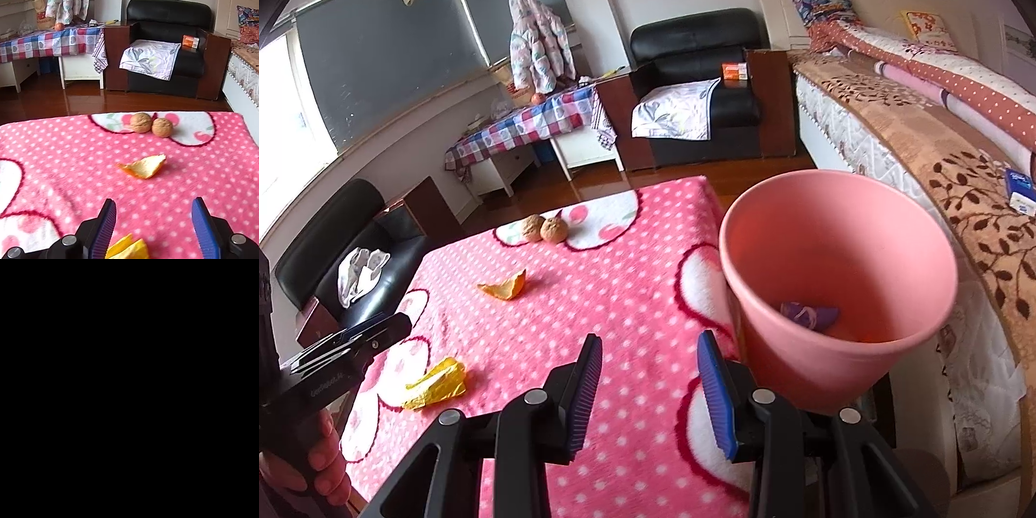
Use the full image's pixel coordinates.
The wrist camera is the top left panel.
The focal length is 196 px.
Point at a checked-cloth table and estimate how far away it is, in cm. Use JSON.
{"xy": [42, 44], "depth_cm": 118.8}
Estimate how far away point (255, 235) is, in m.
0.217
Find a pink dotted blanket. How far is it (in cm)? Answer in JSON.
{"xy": [55, 167], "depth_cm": 27.0}
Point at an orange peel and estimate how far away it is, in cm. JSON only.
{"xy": [143, 167], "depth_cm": 28.3}
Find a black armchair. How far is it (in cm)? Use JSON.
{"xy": [191, 62], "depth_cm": 129.5}
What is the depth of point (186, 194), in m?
0.262
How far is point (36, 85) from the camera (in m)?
1.614
